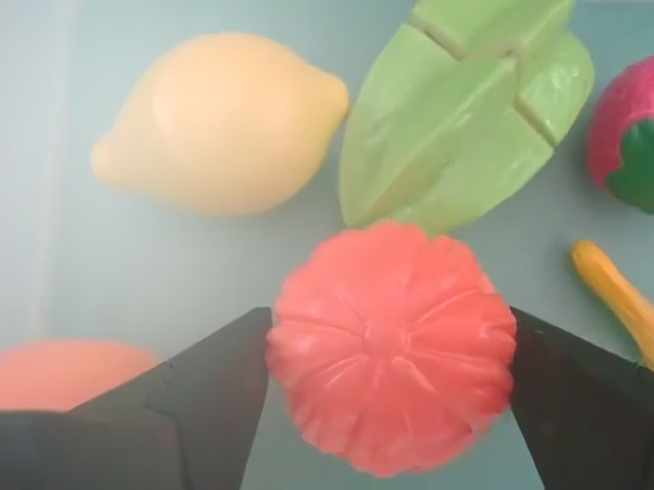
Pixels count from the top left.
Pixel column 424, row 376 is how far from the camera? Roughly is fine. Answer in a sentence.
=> The camera is 8 centimeters from pixel column 424, row 376.
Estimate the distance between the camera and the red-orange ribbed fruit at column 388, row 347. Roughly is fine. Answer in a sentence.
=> The camera is 8 centimeters from the red-orange ribbed fruit at column 388, row 347.
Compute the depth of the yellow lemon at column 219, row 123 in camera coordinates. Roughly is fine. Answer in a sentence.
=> The camera is 9 centimeters from the yellow lemon at column 219, row 123.
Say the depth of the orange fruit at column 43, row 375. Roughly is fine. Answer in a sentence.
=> The depth is 8 centimeters.
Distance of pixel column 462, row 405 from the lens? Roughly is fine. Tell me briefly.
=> Somewhere near 8 centimeters.
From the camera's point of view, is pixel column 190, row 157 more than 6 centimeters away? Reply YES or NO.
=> YES.
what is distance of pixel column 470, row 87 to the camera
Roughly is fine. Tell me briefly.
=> 10 centimeters.
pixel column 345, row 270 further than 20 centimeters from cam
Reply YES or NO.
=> NO.
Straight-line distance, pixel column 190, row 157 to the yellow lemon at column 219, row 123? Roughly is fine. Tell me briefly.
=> ~1 centimeter
